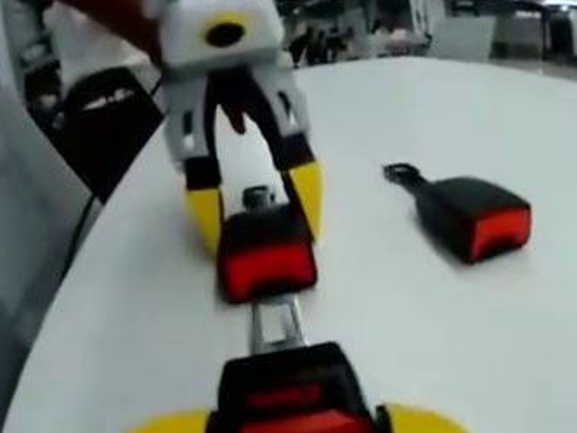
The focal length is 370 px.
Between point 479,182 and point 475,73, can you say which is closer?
point 479,182

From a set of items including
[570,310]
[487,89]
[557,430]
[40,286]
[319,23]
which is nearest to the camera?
[557,430]

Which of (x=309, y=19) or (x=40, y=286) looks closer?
(x=40, y=286)

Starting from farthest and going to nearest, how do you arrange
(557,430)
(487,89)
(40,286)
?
(487,89), (40,286), (557,430)

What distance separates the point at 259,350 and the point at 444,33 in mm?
1821

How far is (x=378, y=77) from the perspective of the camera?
95.5 centimetres

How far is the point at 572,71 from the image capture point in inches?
150.42

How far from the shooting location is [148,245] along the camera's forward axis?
0.895ft

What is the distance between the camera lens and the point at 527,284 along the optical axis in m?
0.160

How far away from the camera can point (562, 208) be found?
0.720 feet

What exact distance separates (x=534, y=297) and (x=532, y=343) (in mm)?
33

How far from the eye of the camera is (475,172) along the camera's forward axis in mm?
295

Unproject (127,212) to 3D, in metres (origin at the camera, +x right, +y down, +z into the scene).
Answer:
(-0.164, -0.007, 0.349)

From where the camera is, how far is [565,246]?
18.0 cm

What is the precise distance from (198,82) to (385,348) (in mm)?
193

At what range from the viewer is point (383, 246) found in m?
0.216

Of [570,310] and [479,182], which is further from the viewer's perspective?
[479,182]

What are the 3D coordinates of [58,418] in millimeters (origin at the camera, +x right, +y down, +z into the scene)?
(-111, 94, 129)

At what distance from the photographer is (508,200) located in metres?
0.182

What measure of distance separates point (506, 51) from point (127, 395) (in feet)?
20.903

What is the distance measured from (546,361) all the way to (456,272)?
7.3 cm

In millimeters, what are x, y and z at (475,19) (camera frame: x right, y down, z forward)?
(822, -895, 1303)

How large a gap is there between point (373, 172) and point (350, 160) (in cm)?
4.4
